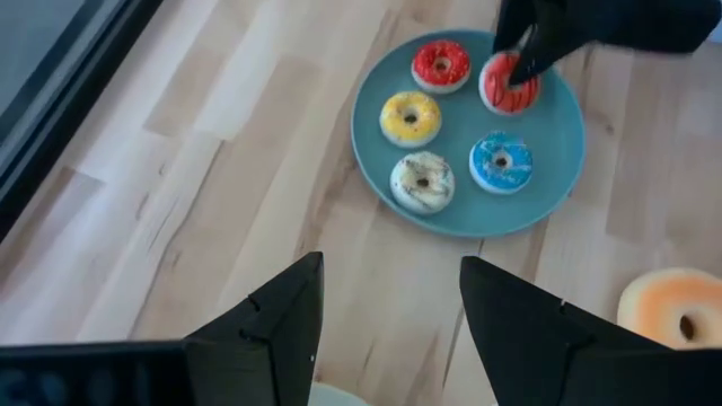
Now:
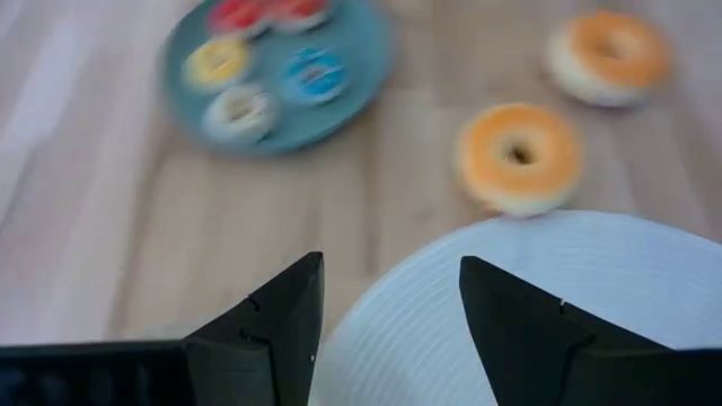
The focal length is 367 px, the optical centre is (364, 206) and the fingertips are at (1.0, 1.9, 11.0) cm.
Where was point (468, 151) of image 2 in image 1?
[639, 310]
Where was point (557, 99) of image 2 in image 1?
out of view
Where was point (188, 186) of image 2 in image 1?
[351, 238]
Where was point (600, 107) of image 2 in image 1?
out of view
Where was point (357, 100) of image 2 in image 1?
[534, 211]
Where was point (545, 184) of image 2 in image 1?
out of view
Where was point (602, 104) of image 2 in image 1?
out of view
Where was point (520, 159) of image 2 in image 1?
[688, 333]
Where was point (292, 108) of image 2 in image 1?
[467, 187]
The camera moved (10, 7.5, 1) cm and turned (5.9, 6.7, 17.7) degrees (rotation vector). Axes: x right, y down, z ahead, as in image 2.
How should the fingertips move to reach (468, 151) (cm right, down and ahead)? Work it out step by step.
In image 1: (639, 310)
Lens distortion: small
Corrected for the turn = (639, 310) rotated by (-5.9, -6.7, -17.7) degrees = (605, 263)
Shift in x = 605 - 468 = 137 px
Pixels from centre = 605 - 364 = 241 px
Depth = (focal length * move right - pixels from centre * move ahead) / shift = (367 * 10 - 241 * 1) / 137 = (3670 - 241) / 137 = 3429 / 137 = 25.0 cm
Right of the camera = (x - centre x) * depth / focal length = (468 - 364) * 25.0 / 367 = 7.1 cm
Down from the camera = (y - centre y) * depth / focal length = (151 - 206) * 25.0 / 367 = -3.7 cm
Offset = (right, down, depth) - fingertips = (7.1, -3.7, 25.0) - (1.0, 1.9, 11.0) = (6.1, -5.6, 14.0) cm
Between the fingers? no
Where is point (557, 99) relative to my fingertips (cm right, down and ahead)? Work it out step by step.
In image 1: out of view, so can't triangulate
Depth ~ 28.6 cm
Right of the camera ~ 15.3 cm
Down from the camera ~ -8.4 cm
Offset = (right, down, depth) - fingertips = (15.3, -8.4, 28.6) - (1.0, 1.9, 11.0) = (14.3, -10.3, 17.6) cm
Between the fingers? no
